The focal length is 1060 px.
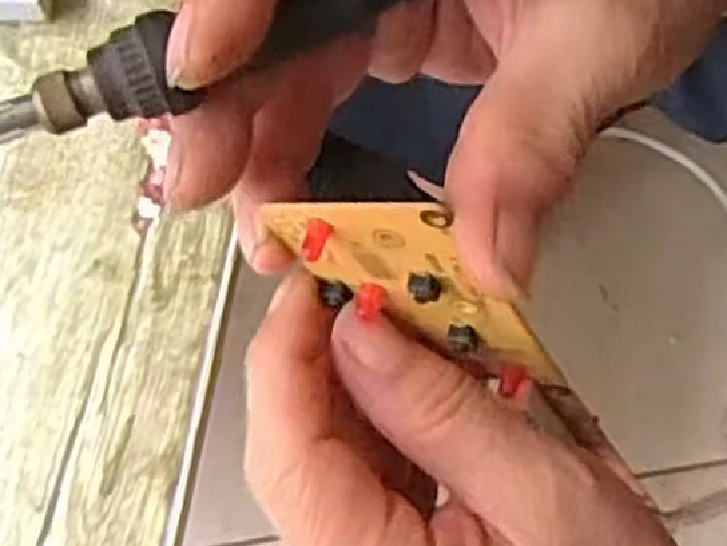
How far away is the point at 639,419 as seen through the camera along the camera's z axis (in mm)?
824

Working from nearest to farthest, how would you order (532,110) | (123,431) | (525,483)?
(532,110), (525,483), (123,431)

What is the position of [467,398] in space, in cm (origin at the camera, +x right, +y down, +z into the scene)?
(2.4, 2.9, 25.4)

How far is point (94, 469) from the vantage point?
13.32 inches

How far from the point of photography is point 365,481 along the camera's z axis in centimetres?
24.0

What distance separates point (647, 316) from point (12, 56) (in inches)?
23.65

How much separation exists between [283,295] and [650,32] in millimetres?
103

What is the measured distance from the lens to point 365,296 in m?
0.253

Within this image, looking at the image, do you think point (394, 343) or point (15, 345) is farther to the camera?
point (15, 345)

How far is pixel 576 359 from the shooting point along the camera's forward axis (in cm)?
83.7

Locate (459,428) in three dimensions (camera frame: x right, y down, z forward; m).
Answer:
(0.022, 0.035, 0.252)

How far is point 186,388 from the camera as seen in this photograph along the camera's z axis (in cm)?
34.4

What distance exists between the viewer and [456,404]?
0.253m

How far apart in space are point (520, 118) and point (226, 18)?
6.5 cm

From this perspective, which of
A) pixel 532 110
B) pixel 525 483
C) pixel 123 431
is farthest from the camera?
pixel 123 431

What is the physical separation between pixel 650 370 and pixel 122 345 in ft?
1.899

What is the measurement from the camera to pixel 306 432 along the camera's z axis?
0.790 feet

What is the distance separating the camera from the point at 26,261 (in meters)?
0.355

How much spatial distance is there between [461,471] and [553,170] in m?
0.076

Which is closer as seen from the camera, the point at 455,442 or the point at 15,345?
the point at 455,442

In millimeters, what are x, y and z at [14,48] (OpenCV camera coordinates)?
(-124, -79, 369)

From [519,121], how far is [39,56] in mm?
212
